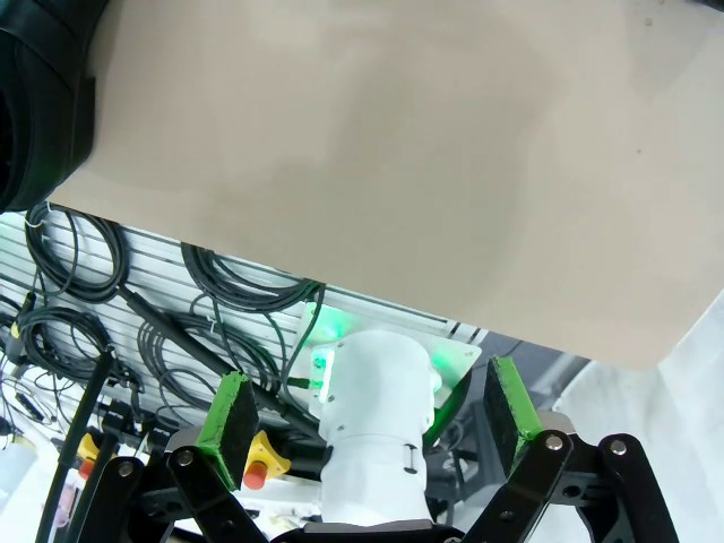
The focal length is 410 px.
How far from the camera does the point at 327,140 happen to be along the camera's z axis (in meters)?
0.25

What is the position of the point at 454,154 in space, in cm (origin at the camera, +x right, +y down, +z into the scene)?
(6.3, -7.8, 23.9)

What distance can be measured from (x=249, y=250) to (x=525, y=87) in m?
0.23

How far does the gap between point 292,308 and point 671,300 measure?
41.4cm

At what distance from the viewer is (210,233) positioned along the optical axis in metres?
0.31

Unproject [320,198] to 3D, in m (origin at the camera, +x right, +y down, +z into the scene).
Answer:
(-0.021, -0.056, 0.274)

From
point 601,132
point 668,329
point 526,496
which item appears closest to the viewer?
point 526,496

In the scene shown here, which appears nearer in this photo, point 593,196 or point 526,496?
point 526,496

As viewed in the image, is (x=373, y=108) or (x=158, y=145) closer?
(x=373, y=108)

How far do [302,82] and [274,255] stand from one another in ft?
0.43

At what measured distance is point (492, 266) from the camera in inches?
10.86

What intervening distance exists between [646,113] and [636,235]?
0.09 meters

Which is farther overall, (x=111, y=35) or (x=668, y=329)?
(x=668, y=329)

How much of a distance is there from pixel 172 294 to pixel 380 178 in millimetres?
407

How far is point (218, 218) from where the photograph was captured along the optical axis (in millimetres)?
298

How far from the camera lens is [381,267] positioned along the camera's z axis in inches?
11.59

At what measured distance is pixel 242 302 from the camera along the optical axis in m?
0.52

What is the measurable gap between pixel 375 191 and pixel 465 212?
6.0 centimetres

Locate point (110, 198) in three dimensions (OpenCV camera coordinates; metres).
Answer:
(-0.207, -0.071, 0.307)

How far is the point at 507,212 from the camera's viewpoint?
252 mm

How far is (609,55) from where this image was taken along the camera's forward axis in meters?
0.18

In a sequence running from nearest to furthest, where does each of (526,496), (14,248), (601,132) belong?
(526,496), (601,132), (14,248)

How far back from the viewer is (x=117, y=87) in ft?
0.82
